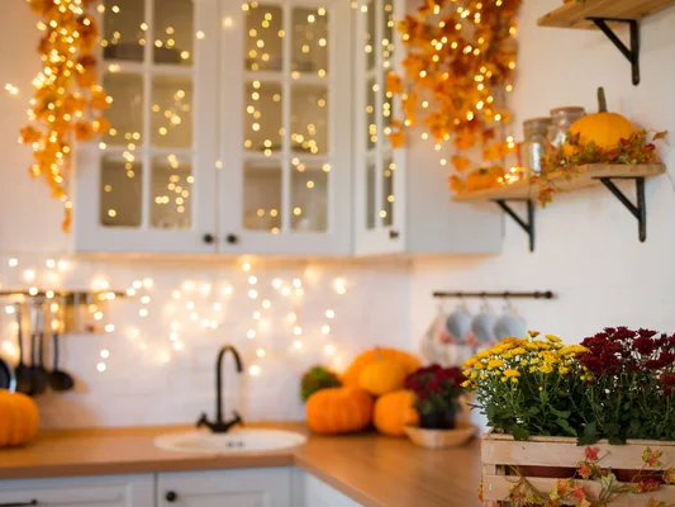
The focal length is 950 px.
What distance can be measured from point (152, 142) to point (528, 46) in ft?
4.06

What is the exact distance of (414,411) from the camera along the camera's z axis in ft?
10.1

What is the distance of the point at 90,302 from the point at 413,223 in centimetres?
120

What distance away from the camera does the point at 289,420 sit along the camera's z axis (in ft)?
11.6

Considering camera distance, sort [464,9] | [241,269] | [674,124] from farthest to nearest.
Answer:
[241,269] → [464,9] → [674,124]

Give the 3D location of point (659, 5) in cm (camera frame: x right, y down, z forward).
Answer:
(72, -56, 215)

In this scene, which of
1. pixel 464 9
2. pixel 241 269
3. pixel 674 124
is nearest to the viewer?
pixel 674 124

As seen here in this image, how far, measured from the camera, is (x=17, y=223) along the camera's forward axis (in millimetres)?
3277

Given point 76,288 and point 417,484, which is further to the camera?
point 76,288

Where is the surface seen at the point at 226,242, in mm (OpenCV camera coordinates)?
(-369, -36, 3156)

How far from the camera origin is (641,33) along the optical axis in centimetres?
226

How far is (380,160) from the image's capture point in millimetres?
3108

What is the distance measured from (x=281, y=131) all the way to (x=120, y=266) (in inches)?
29.5

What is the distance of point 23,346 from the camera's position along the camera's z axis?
10.7ft

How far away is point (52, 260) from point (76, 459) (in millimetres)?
812

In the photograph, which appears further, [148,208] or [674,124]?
[148,208]

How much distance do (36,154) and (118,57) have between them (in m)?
0.42

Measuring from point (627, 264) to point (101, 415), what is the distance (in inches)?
75.3

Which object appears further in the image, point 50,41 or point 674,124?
point 50,41

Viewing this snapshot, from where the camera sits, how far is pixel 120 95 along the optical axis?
3119mm

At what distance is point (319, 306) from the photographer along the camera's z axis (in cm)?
359

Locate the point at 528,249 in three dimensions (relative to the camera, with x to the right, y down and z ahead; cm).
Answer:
(57, -1, 285)

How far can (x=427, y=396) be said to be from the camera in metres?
3.02
